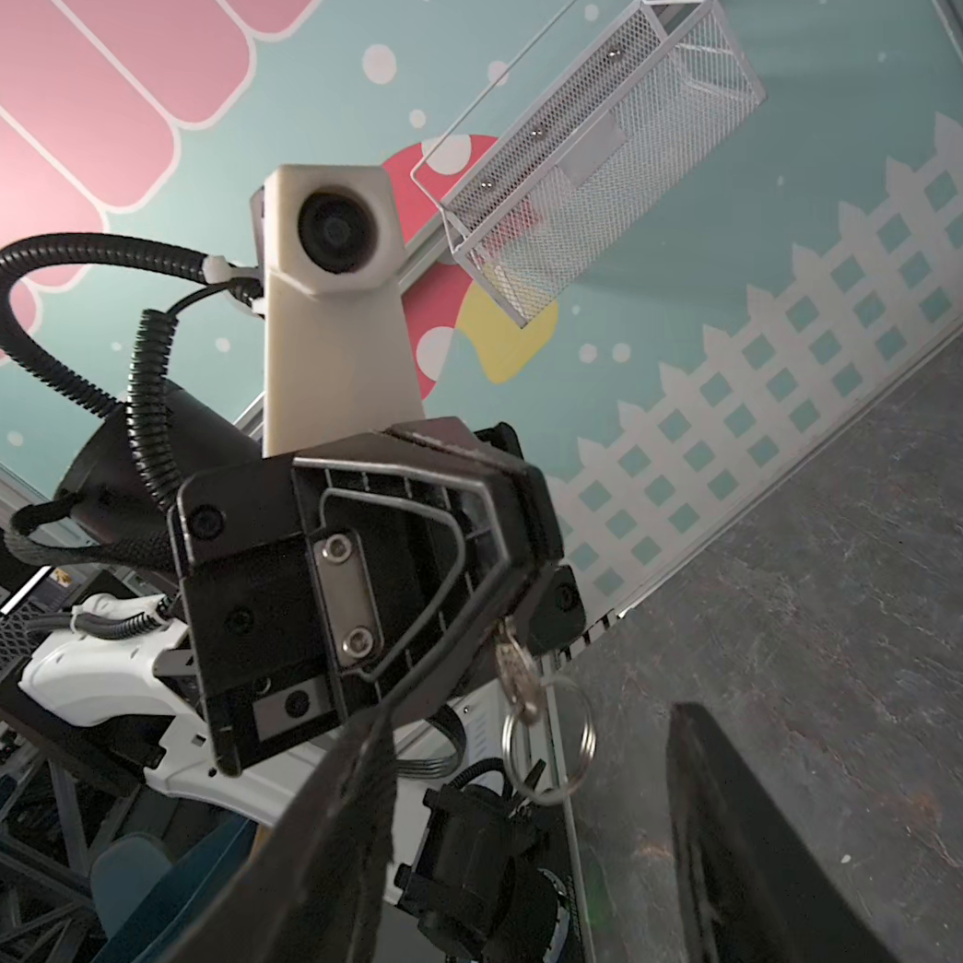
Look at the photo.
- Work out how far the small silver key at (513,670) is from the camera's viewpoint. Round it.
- 5 inches
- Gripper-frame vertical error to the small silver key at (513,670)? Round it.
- 1 inch down
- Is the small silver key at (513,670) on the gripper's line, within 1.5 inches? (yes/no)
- yes
